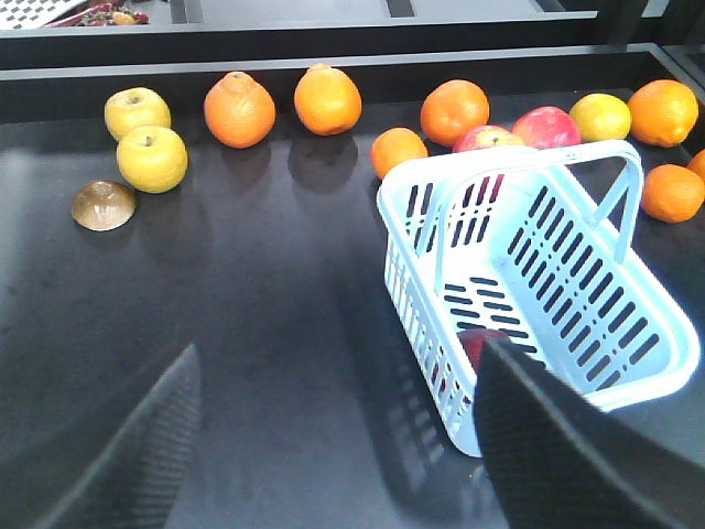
* **depth to pixel (577, 358) (metres):** 0.536
* **line length pixel (18, 381) to pixel (310, 336) (metres):** 0.274
* **pixel (469, 108)/pixel (18, 381) closer to camera:** pixel (18, 381)
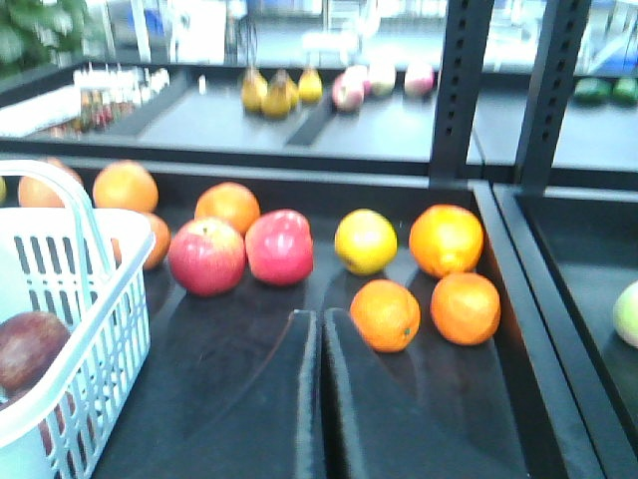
* **depth to pixel (605, 429) (metres):** 0.373
* **line length pixel (273, 250) to pixel (184, 262) (metres):** 0.104
* **pixel (273, 250)/pixel (263, 409) closer to camera:** pixel (263, 409)
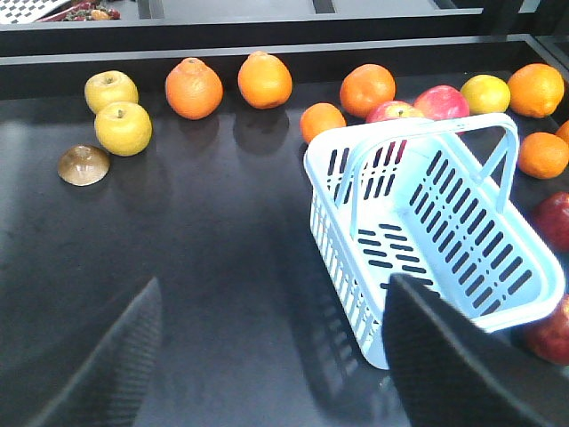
* **depth to pixel (245, 144) (metres):** 0.717
* **line length pixel (18, 372) to pixel (532, 260) (metres):** 0.474
* **pixel (532, 260)/pixel (107, 217) closer to camera:** pixel (532, 260)
